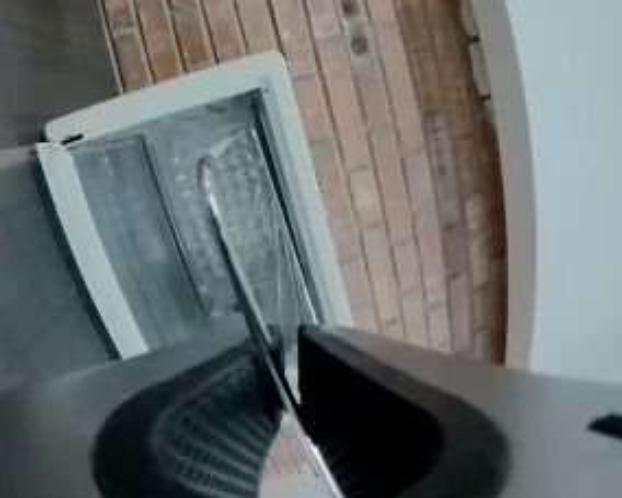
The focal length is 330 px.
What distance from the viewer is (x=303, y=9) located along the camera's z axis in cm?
47.5

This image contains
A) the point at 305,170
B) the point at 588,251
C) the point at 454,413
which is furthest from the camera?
the point at 588,251

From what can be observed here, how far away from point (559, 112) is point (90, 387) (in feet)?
2.297

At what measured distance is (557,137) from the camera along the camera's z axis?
505 mm

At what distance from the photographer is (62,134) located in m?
0.257

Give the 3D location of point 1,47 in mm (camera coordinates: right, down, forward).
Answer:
(-303, -177, 202)

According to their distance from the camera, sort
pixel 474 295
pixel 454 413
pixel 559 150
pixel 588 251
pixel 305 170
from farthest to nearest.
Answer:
pixel 474 295 → pixel 588 251 → pixel 559 150 → pixel 305 170 → pixel 454 413

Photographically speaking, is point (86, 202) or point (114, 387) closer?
point (114, 387)

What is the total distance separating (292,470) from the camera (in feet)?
3.047

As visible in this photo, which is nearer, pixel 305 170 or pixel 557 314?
pixel 305 170

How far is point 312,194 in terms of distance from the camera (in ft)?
1.013

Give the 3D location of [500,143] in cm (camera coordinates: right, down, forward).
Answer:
(37.6, -18.9, 58.5)

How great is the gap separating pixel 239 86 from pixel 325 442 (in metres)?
0.268

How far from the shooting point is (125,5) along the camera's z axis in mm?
416

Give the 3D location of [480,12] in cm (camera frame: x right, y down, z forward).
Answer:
(32.0, -40.5, 46.4)

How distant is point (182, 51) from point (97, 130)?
1.006 feet

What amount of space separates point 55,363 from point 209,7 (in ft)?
1.819

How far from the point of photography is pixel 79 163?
0.294 meters

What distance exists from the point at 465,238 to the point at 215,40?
648 mm

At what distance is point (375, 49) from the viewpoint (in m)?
0.523

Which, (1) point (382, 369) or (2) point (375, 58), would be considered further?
(2) point (375, 58)

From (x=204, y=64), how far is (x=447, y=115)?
1.554ft

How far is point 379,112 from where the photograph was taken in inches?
22.53
